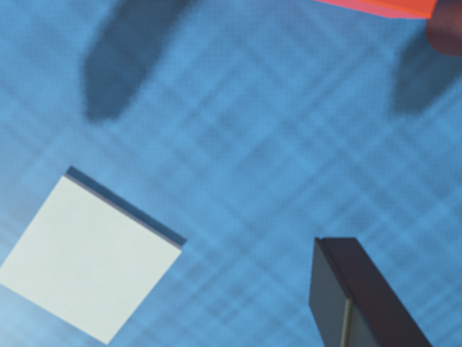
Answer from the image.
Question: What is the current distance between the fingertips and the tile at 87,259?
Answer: 0.055m.

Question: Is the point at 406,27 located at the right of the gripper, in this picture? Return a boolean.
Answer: True

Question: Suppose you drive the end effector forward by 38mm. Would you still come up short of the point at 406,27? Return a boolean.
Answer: True

